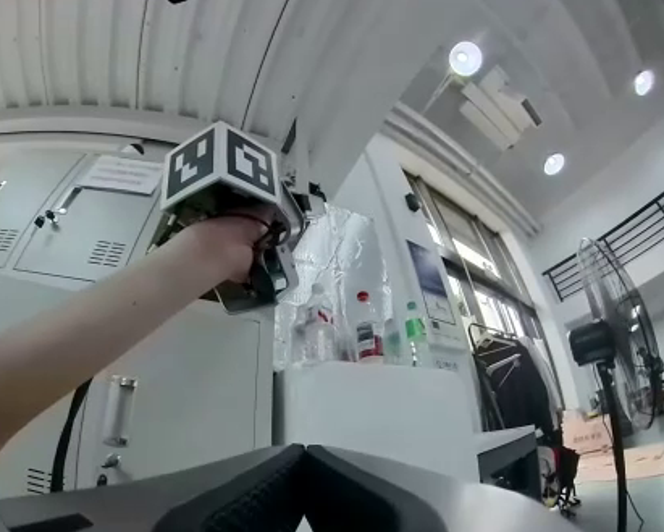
1. From the camera's point of view, is pixel x=201, y=109 or pixel x=215, y=188 farther away?
[1] pixel x=215, y=188
[2] pixel x=201, y=109
2
2. Along the camera's optical axis, how much farther is pixel x=374, y=181 than pixel x=204, y=364?
[1] 3.91 meters
[2] 14.41 meters
[3] 7.51 meters
[4] 2.04 meters
4
3. please estimate depth for pixel x=498, y=135
[1] 2.94 meters
[2] 4.20 meters
2
4. What is the distance between the camera and pixel x=283, y=427?
[1] 0.20 meters
[2] 0.10 meters
[3] 0.38 meters
3
5. distance camera pixel x=466, y=377
[1] 1.96 meters
[2] 1.40 meters
2
6. how far is it pixel x=204, y=364 to pixel x=498, y=135
[1] 11.42 meters
[2] 5.83 meters
[3] 22.35 meters
[4] 43.76 meters
2
